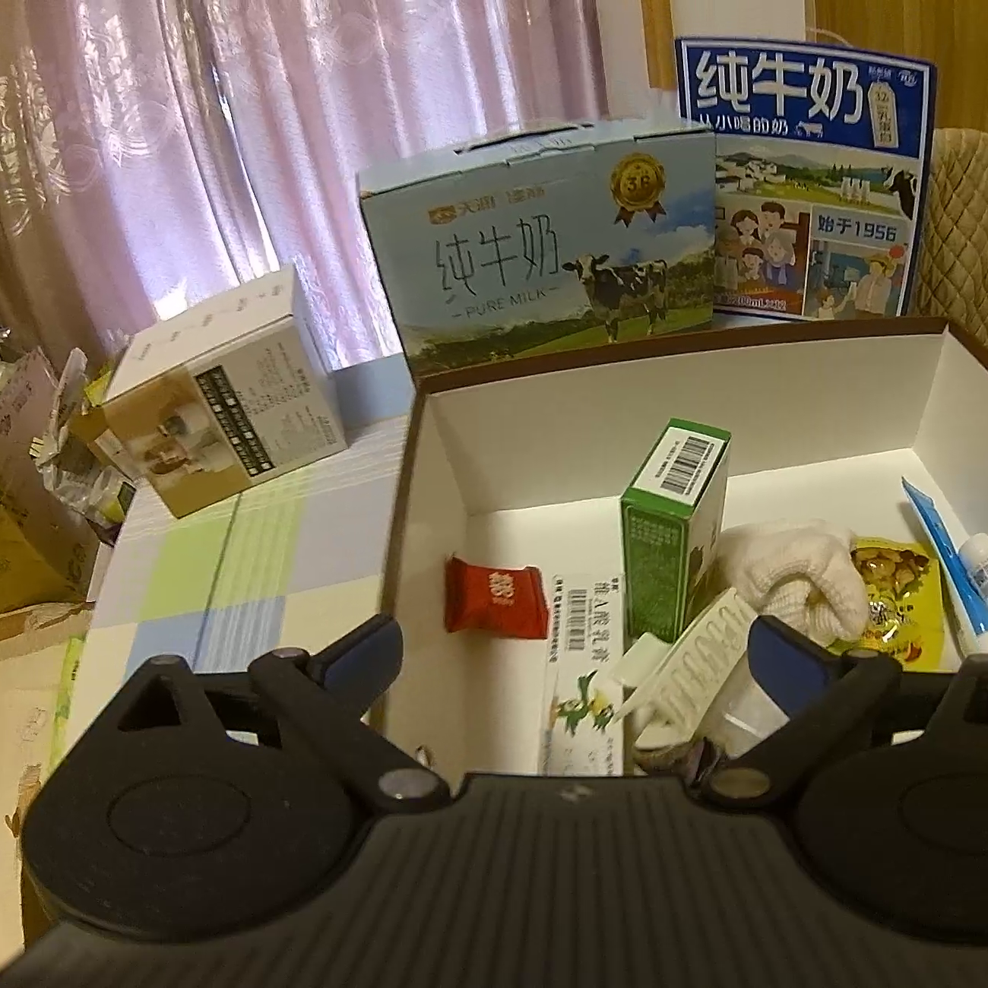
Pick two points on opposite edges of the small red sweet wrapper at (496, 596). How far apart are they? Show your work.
Real size ≈ 3.8 cm
Endpoints: (492, 635), (500, 568)
Size in the image = √((500 - 492)² + (635 - 568)²) = 67 px
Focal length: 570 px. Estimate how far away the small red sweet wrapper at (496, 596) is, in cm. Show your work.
Depth = focal length · real size / size in the image = 570 · 3.8 / 67 = 32.3 cm
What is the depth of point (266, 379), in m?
0.38
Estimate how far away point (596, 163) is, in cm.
36.4
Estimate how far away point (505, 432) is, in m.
0.34
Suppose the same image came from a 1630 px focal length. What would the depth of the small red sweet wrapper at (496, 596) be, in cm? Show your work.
Depth = focal length · real size / size in the image = 1630 · 3.8 / 67 = 92.4 cm
